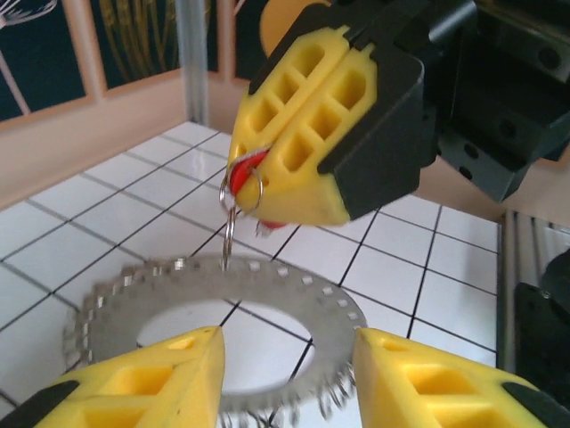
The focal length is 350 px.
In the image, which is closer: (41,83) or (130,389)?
(130,389)

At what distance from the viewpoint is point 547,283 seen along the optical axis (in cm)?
37.4

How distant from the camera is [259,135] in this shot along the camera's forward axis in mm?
120

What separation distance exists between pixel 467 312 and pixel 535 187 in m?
0.326

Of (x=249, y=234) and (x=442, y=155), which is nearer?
(x=442, y=155)

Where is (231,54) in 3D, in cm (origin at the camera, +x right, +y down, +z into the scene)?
(-11.7, -36.0, 78.4)

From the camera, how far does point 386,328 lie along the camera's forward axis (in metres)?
0.428

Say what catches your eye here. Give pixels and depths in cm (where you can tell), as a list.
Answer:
- table (419, 250): 54.9 cm
- keys (239, 176): 11.9 cm
- keyring (229, 234)

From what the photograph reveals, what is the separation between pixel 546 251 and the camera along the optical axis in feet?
1.885

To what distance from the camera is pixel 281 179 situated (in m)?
0.112

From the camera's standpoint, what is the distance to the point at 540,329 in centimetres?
40.5

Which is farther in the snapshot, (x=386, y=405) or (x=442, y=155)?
(x=442, y=155)

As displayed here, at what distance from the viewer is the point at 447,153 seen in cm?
14.0

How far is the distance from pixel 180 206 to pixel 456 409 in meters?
0.563

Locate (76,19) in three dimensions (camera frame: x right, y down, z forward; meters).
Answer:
(-0.339, -0.321, 0.570)

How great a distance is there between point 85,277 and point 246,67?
55.6 cm

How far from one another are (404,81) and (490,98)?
0.034m

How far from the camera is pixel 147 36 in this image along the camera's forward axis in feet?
2.303
